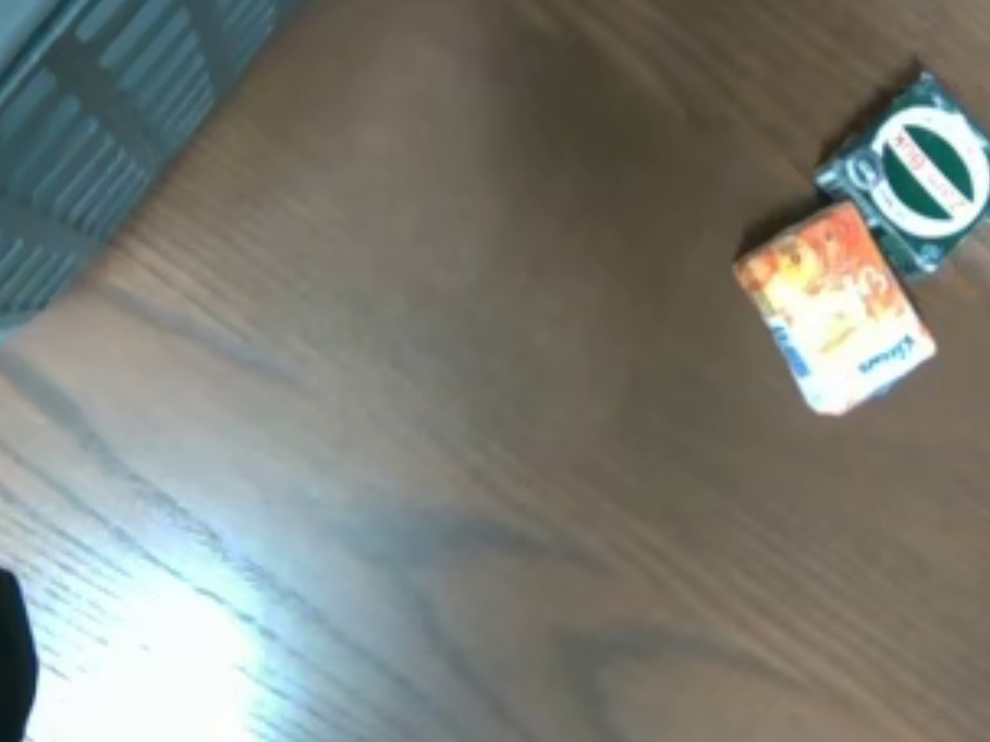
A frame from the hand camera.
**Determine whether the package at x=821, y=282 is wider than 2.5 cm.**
yes

